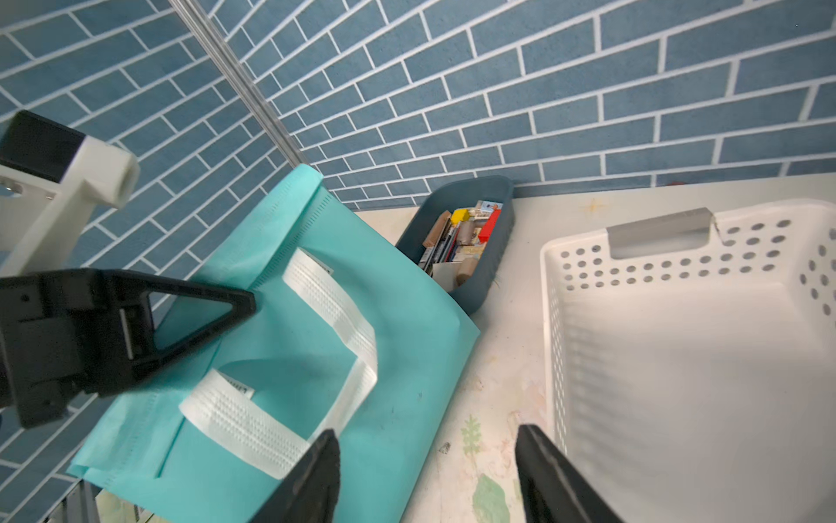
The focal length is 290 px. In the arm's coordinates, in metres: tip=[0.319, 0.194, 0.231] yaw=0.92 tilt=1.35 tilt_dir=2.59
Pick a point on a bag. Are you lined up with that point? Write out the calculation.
Bag: at (146, 454)
Spot straight below the gripper: below the image
Offset right in the image ≈ -0.195 m
Offset up in the image ≈ 0.029 m
Image right, in the arm's axes = (cos(yaw), sin(yaw)) = (cos(0.92), sin(0.92)) = (0.606, 0.796)
Image up, in the arm's axes = (-sin(yaw), cos(yaw)) = (-0.796, 0.606)
Move = offset right × image right + offset up × image up = -0.195 × (0.606, 0.796) + 0.029 × (-0.796, 0.606) = (-0.141, -0.138) m
Target = tip + move = (0.319, 0.194) + (-0.141, -0.138) = (0.178, 0.056) m
Distance to move = √((-0.141)² + (-0.138)²) = 0.197 m
Lined up (within 0.02 m)? 0.197 ≥ 0.02, so no
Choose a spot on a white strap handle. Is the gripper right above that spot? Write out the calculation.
White strap handle: at (216, 407)
Spot straight below the gripper: below the image
Offset right in the image ≈ -0.141 m
Offset up in the image ≈ 0.043 m
Image right, in the arm's axes = (cos(yaw), sin(yaw)) = (cos(0.92), sin(0.92)) = (0.606, 0.796)
Image up, in the arm's axes = (-sin(yaw), cos(yaw)) = (-0.796, 0.606)
Move = offset right × image right + offset up × image up = -0.141 × (0.606, 0.796) + 0.043 × (-0.796, 0.606) = (-0.120, -0.086) m
Target = tip + move = (0.319, 0.194) + (-0.120, -0.086) = (0.199, 0.108) m
Distance to move = √((-0.120)² + (-0.086)²) = 0.148 m
Lined up (within 0.02 m)? 0.148 ≥ 0.02, so no
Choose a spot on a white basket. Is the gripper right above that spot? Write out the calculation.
White basket: at (692, 340)
Spot straight below the gripper: below the image
Offset right in the image ≈ 0.181 m
Offset up in the image ≈ 0.135 m
Image right, in the arm's axes = (cos(yaw), sin(yaw)) = (cos(0.92), sin(0.92)) = (0.606, 0.796)
Image up, in the arm's axes = (-sin(yaw), cos(yaw)) = (-0.796, 0.606)
Move = offset right × image right + offset up × image up = 0.181 × (0.606, 0.796) + 0.135 × (-0.796, 0.606) = (0.002, 0.226) m
Target = tip + move = (0.319, 0.194) + (0.002, 0.226) = (0.321, 0.420) m
Distance to move = √(0.002² + 0.226²) = 0.226 m
Lined up (within 0.02 m)? 0.226 ≥ 0.02, so no
